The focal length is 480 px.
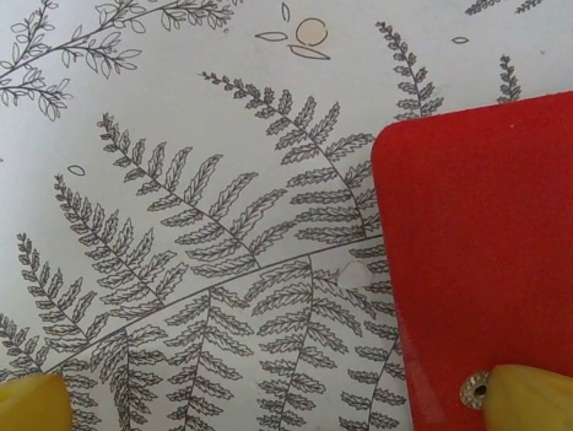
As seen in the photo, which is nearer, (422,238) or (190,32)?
(422,238)

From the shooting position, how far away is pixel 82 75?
124 millimetres

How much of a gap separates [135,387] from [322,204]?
61mm

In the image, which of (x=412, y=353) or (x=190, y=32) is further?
(x=190, y=32)

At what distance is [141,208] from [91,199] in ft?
0.047

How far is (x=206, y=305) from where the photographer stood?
0.110 m

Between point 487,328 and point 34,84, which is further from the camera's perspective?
point 34,84

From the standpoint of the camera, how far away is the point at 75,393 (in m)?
0.113

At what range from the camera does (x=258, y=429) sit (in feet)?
0.342

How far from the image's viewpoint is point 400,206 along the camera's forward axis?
0.319 feet

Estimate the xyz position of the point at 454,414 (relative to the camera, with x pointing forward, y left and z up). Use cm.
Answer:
(9.5, -3.3, -4.0)

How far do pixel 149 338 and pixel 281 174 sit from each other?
5.0 centimetres

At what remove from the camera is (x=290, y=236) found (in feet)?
0.357

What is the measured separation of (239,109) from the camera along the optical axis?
11.5 centimetres

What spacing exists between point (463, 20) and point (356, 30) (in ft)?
0.077

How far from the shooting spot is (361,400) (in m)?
0.101

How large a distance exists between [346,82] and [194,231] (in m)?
0.050

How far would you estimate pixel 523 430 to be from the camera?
0.269 feet

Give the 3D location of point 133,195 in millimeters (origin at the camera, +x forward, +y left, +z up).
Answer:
(117, 38, 5)

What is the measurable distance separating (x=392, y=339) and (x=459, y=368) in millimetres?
14

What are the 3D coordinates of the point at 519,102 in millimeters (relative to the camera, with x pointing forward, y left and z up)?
(95, -46, 22)
